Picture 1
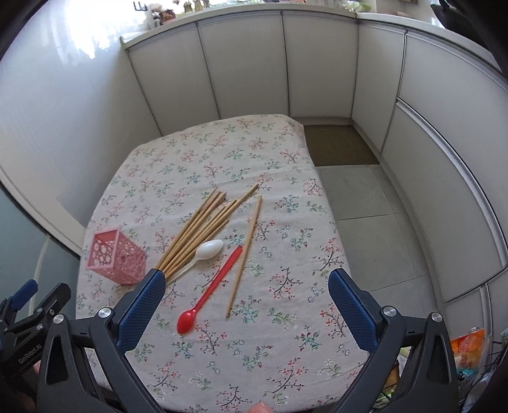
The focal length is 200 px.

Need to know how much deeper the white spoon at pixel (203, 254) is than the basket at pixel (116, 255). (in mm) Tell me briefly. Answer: by 73 millimeters
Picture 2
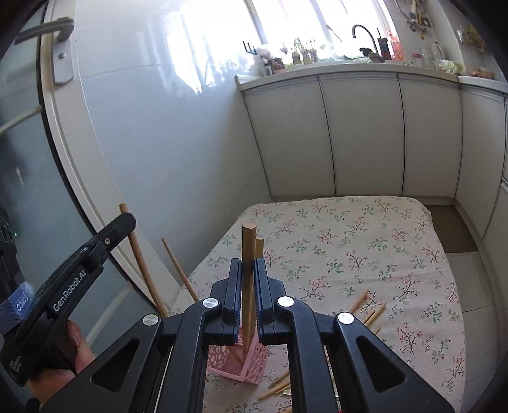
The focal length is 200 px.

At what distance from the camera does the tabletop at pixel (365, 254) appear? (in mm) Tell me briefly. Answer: The depth is 372 millimeters.
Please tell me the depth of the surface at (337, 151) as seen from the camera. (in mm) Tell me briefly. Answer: About 868 millimeters from the camera.
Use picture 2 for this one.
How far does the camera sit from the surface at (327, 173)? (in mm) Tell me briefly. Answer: Roughly 959 millimeters from the viewpoint.
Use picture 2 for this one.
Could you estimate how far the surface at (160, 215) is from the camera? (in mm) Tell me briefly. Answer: Depth: 513 millimeters.
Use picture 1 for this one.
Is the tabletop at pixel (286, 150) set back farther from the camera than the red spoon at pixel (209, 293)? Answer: yes
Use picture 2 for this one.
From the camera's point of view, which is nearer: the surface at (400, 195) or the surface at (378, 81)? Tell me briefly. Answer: It looks like the surface at (378, 81) is nearer.
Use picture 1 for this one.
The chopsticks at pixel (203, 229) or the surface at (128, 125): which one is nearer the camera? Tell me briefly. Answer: The chopsticks at pixel (203, 229).
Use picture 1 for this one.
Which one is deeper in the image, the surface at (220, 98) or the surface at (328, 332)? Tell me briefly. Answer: the surface at (220, 98)
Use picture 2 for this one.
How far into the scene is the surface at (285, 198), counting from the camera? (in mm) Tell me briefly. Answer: About 1172 millimeters from the camera.
